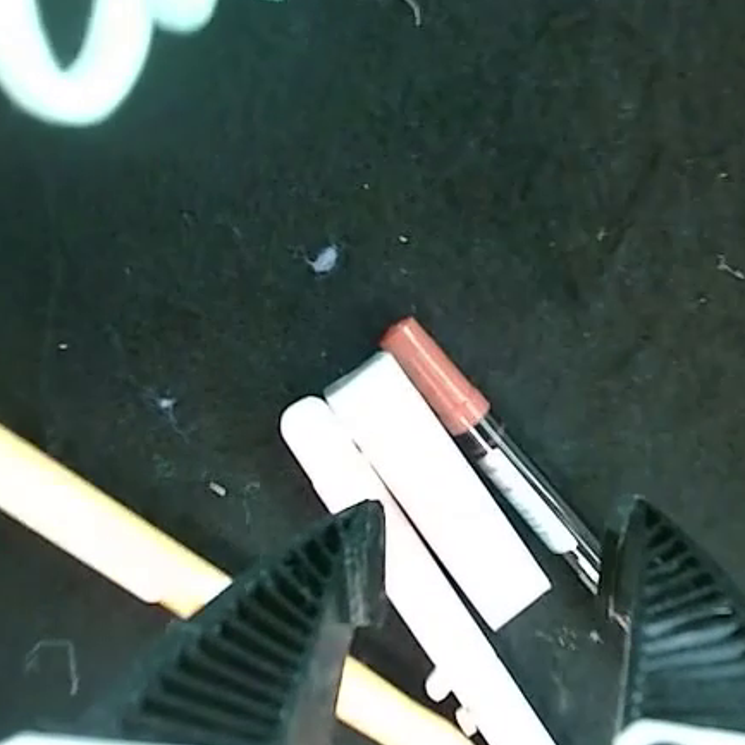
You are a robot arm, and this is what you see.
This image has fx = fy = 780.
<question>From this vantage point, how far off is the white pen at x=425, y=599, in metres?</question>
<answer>Maybe 0.172 metres.</answer>
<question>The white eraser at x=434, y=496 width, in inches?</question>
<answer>My estimate is 0.7 inches.</answer>
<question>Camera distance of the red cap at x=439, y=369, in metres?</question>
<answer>Close to 0.172 metres.</answer>
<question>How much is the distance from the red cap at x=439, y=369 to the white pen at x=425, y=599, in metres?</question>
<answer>I get 0.051 metres.</answer>
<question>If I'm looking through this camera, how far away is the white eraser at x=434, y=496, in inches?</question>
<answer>Roughly 6.7 inches from the viewpoint.</answer>
